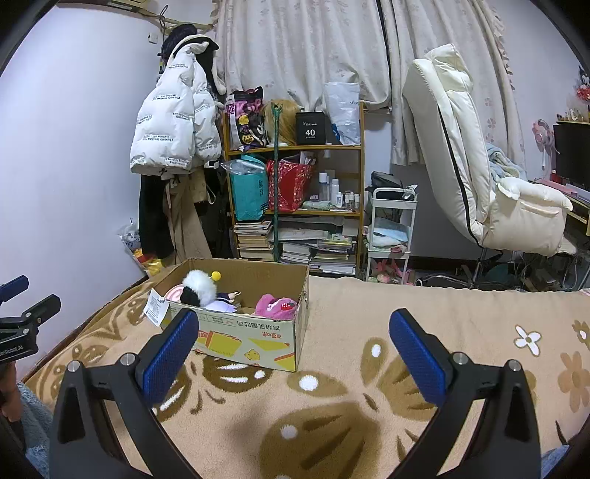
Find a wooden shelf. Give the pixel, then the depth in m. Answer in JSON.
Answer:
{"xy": [332, 213], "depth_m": 1.101}

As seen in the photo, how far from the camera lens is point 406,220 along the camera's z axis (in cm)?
113.1

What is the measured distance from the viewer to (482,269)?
0.87 metres

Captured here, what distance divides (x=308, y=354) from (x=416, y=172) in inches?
48.14

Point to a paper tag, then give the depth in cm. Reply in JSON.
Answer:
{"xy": [157, 308], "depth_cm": 29.7}

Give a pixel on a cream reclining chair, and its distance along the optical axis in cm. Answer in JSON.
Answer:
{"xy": [479, 166], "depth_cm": 50.9}

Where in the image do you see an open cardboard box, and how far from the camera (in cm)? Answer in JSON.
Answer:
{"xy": [258, 343], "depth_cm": 28.9}

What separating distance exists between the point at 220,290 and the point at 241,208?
2.463ft

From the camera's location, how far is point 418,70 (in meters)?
0.52

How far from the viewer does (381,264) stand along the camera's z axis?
3.980ft

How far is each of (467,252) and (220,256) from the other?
1.63 meters

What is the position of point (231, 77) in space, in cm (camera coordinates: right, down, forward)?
(-37.4, -100.6, 105.8)

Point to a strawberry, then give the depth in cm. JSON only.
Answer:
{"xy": [277, 306], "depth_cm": 32.0}

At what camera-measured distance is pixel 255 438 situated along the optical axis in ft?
0.68

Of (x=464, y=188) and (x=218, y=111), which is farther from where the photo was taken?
(x=218, y=111)

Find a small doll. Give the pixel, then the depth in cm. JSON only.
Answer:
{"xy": [225, 297], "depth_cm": 36.6}

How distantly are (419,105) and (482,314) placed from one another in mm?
841

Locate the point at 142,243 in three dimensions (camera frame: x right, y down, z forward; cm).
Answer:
(-81.3, -0.7, 103.2)

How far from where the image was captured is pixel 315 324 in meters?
0.41

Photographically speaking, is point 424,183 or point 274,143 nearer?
point 274,143

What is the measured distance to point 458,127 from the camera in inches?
20.39

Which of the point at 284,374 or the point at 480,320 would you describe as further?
the point at 480,320

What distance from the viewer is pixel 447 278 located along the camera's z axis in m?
1.03
